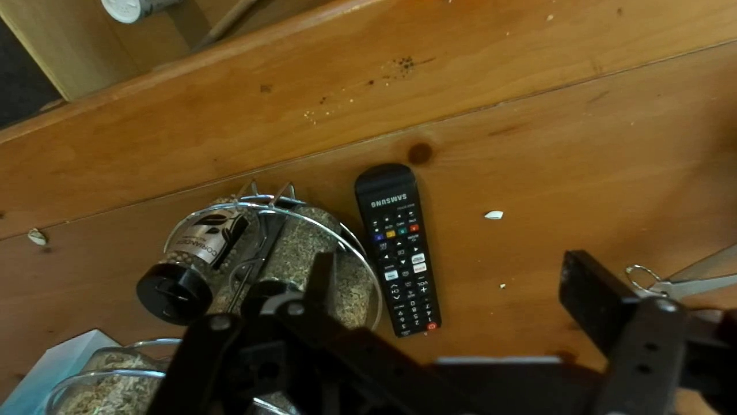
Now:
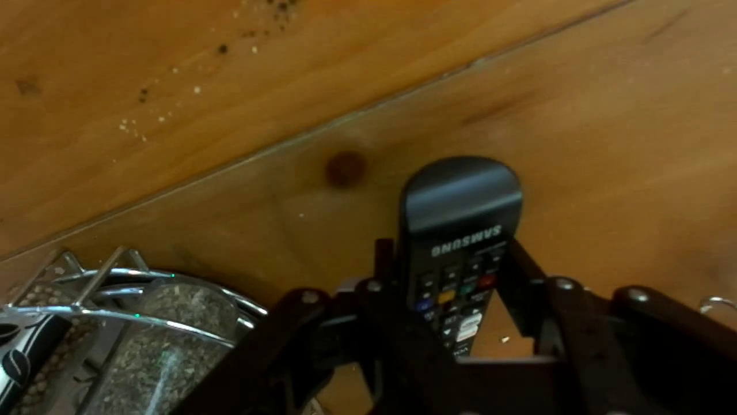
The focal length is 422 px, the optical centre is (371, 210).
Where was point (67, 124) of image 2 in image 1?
[277, 110]
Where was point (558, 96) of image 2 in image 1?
[541, 126]
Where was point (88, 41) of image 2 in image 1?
[305, 71]
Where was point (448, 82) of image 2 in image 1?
[483, 112]
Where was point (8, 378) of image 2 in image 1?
[224, 241]
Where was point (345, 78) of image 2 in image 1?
[429, 103]
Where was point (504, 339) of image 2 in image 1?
[501, 285]
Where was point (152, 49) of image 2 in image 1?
[336, 78]
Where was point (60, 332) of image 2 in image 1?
[244, 226]
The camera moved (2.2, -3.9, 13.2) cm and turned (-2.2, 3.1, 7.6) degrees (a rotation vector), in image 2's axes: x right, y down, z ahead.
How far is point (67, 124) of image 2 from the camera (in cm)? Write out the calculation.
Match in image 1: (277, 110)
Lens distortion: small
Without the rotation = (277, 110) rotated by (2.2, -3.1, -7.6) degrees = (238, 106)
Parallax in x = 238 - 67 = 171 px
Pixels from centre = 238 - 371 = -133 px
Depth = (focal length * move right - pixels from centre * move ahead) / parallax = (422 * 2.2 - (-133) * 13.2) / 171 = (928.4 - (-1755.6)) / 171 = 2684 / 171 = 15.7 cm
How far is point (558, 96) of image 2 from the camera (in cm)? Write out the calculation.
Match in image 1: (541, 126)
Lens distortion: small
Without the rotation = (541, 126) rotated by (2.2, -3.1, -7.6) degrees = (503, 91)
Parallax in x = 503 - 558 = -55 px
Pixels from centre = 503 - 371 = 132 px
Depth = (focal length * move right - pixels from centre * move ahead) / parallax = (422 * 2.2 - 132 * 13.2) / (-55) = (928.4 - 1742.4) / (-55) = -814 / (-55) = 14.8 cm
